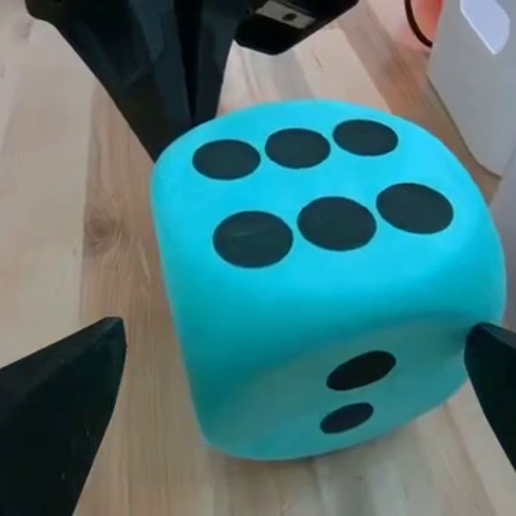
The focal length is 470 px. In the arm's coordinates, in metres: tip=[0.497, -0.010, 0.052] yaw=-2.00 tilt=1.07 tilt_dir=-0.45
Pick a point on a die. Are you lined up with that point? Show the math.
Die: pixel (326, 273)
Spot straight below the gripper: (299, 339)
Gap right in the image: about 0.002 m
Gap up in the image: about 0.000 m
Image right, in the arm's axes = (cos(yaw), sin(yaw)) = (cos(-2.00), sin(-2.00)) = (-0.416, -0.909)
Image up, in the arm's axes = (-sin(yaw), cos(yaw)) = (0.909, -0.416)
Move = gap right * image right + gap up * image up = 0.002 * (-0.416, -0.909) + 0.000 * (0.909, -0.416) = (-0.001, -0.002) m
New position = tip + move = (0.497, -0.010) + (-0.001, -0.002) = (0.496, -0.012) m
Distance to move = sqrt((-0.001)^2 + (-0.002)^2) = 0.002 m
Lined up (within 0.02 m)? 0.002 < 0.02, so yes
